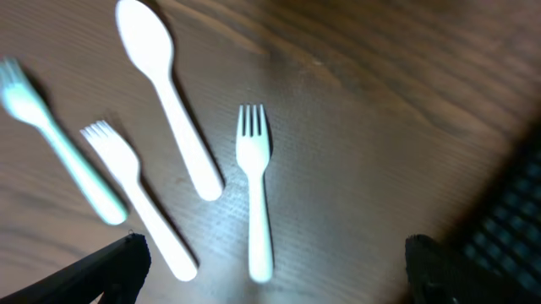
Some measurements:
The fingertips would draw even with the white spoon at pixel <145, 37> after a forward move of 145 millimetres.
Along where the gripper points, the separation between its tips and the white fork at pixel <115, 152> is 135 millimetres.
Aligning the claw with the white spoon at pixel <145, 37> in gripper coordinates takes 92 millimetres to the left and 60 millimetres up.
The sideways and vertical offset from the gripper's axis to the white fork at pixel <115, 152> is 132 millimetres to the left and 29 millimetres down.
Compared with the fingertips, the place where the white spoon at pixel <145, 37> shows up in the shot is higher.
